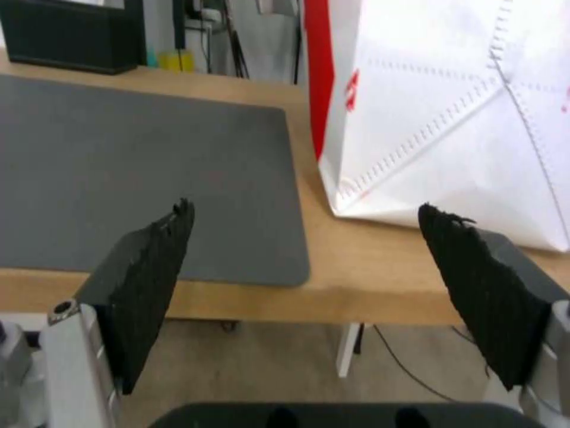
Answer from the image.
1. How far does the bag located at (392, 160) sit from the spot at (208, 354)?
~97.3 cm
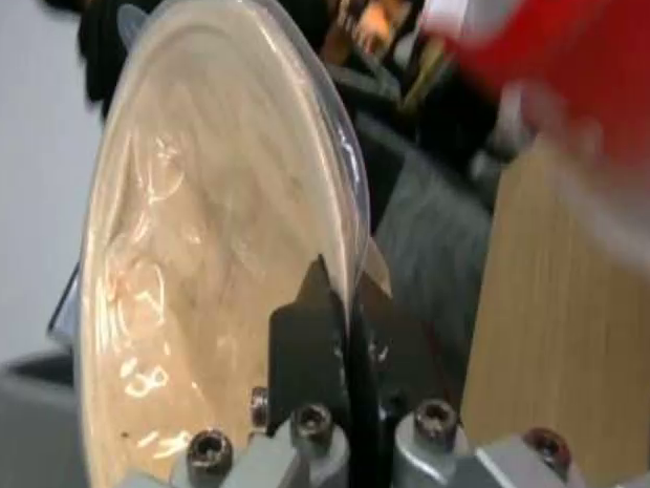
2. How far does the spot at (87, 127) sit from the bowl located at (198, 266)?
~278.0 cm
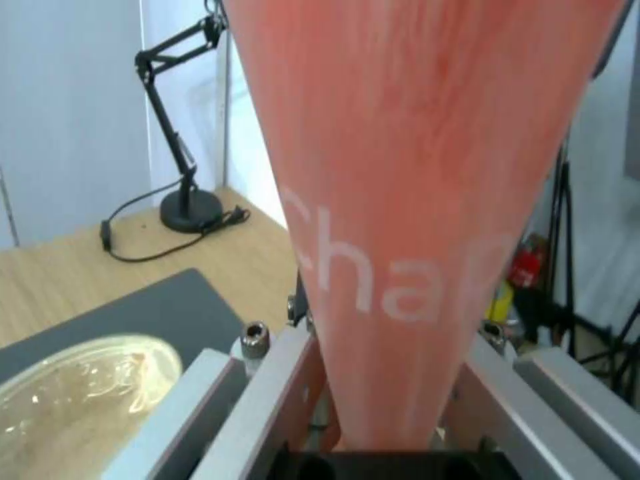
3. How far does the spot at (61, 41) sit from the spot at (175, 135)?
~45.0 cm
